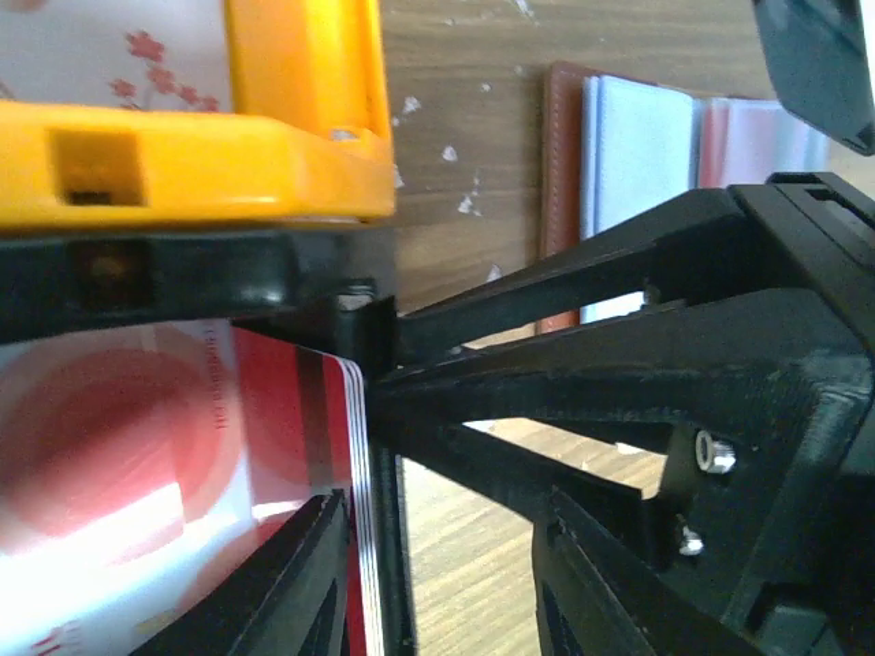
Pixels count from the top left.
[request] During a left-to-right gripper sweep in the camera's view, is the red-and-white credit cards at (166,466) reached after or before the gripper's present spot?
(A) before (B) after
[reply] (A)
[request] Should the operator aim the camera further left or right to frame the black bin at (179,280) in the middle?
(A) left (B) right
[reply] (A)
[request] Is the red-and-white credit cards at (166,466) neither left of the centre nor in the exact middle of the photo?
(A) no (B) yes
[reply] (A)
